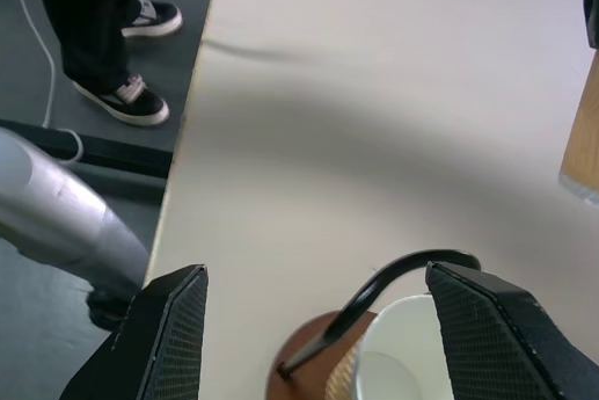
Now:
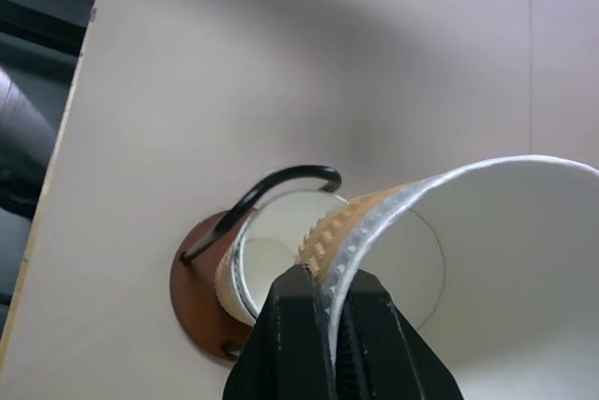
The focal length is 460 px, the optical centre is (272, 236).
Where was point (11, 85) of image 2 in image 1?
[106, 210]
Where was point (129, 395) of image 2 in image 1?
out of view
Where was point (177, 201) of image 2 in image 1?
[274, 310]
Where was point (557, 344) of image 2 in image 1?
out of view
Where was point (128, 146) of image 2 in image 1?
[219, 257]
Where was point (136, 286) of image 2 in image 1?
out of view
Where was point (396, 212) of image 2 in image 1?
moved
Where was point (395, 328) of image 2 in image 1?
on the gripper
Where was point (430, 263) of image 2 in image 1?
out of view
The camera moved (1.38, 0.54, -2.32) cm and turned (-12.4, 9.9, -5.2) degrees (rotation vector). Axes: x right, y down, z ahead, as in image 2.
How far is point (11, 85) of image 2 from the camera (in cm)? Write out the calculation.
Match in image 1: (106, 210)
Lens distortion: small
With the camera's turn undone = (106, 210) rotated by (12.4, -9.9, 5.2) degrees = (8, 79)
Shift in y = 79 - 85 = -6 px, too small to triangulate
Depth by eye ~ 47.0 cm
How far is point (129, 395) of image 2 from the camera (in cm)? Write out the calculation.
Match in image 1: out of view, so can't triangulate
Depth by eye ~ 27.8 cm
